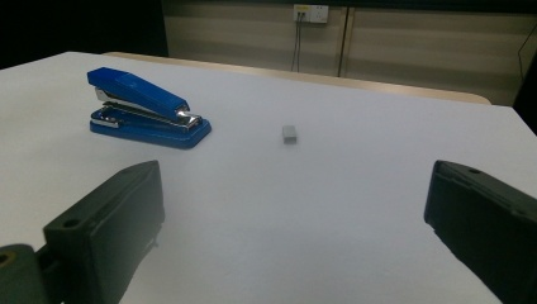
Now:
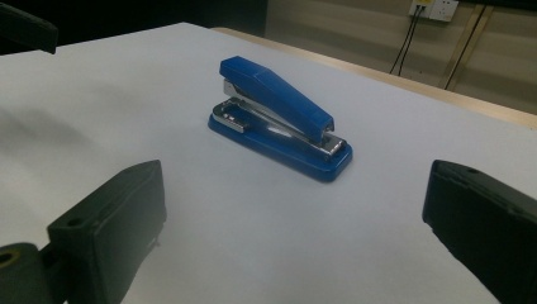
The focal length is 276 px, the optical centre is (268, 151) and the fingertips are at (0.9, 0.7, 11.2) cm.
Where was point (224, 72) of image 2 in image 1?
[93, 82]
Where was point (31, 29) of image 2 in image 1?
out of view
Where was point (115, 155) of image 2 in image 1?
[3, 168]
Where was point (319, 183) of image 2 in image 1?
[181, 150]
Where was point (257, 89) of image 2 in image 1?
[121, 90]
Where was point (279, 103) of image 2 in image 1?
[140, 96]
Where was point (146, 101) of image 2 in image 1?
[27, 122]
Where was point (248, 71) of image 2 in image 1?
[111, 77]
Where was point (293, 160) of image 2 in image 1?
[158, 137]
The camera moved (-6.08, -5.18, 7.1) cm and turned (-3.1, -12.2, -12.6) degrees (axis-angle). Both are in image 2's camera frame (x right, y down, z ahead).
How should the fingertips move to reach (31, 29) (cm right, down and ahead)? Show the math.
Match in image 1: out of view, so can't triangulate
Depth ~ 21.7 cm
Right of the camera ~ -18.8 cm
Down from the camera ~ -9.7 cm
Offset = (right, down, depth) - fingertips = (-18.8, -9.7, 21.7) - (0.9, 0.7, 11.2) = (-19.7, -10.4, 10.5) cm
Between the fingers? no
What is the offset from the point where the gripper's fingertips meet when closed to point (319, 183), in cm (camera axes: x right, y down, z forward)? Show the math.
Match in image 1: (181, 150)
Lens distortion: small
Without the rotation = (181, 150) rotated by (3.1, 12.2, 12.6) degrees = (246, 124)
Shift in x = 246 - 319 = -73 px
Pixels from centre = 246 - 268 = -22 px
Depth = (focal length * move right - pixels from centre * move ahead) / shift = (276 * (-6.08) - (-22) * 7.1) / (-73) = (-1678.08 - (-156.2)) / (-73) = -1521.88 / (-73) = 20.8 cm
Right of the camera = (x - centre x) * depth / focal length = (319 - 268) * 20.8 / 276 = 3.8 cm
Down from the camera = (y - centre y) * depth / focal length = (183 - 151) * 20.8 / 276 = 2.4 cm
Offset = (right, down, depth) - fingertips = (3.8, 2.4, 20.8) - (0.9, 0.7, 11.2) = (2.9, 1.7, 9.6) cm
Between the fingers? no
